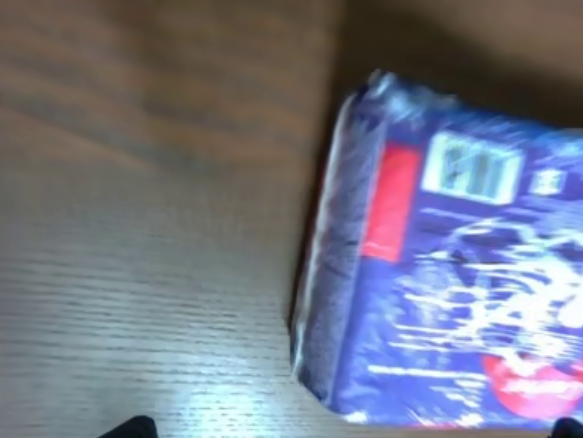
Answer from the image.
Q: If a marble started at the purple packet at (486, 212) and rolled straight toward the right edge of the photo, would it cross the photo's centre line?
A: No.
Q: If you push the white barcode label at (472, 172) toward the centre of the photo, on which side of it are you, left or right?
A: Right.
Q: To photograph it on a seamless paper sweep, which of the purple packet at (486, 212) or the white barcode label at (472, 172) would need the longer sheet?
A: The purple packet.
